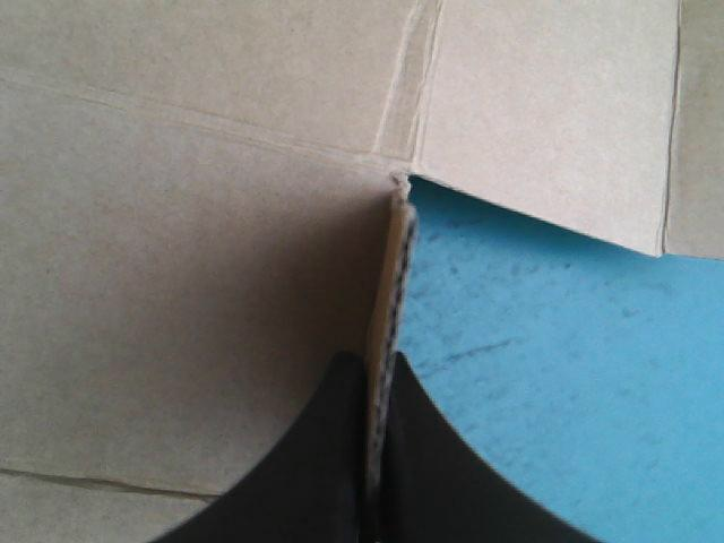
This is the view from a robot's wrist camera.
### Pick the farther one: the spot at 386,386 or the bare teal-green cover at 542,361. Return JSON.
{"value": "bare teal-green cover at 542,361"}

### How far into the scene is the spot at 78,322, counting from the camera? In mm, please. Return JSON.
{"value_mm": 163}

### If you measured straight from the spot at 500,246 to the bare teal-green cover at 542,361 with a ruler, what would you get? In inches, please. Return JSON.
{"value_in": 1.9}

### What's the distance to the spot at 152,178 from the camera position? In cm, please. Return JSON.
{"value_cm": 16.7}

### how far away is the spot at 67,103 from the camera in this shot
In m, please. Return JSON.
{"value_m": 0.163}

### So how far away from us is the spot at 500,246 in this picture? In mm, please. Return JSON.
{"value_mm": 215}

